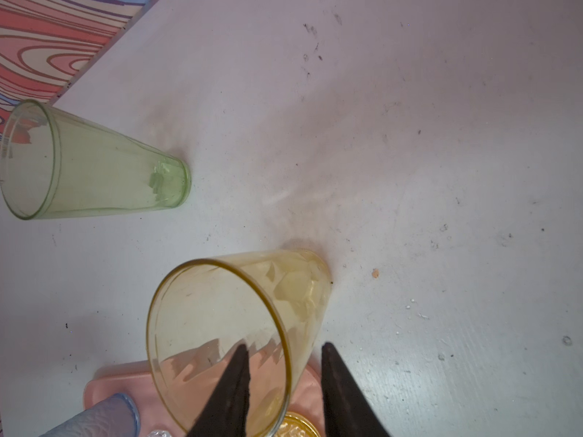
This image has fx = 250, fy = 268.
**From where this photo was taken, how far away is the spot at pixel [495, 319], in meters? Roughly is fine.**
0.19m

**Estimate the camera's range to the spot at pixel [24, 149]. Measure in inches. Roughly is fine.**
8in

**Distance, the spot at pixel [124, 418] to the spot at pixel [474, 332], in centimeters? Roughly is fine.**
41cm

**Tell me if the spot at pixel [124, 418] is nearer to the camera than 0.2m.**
no

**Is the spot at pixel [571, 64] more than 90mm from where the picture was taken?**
yes

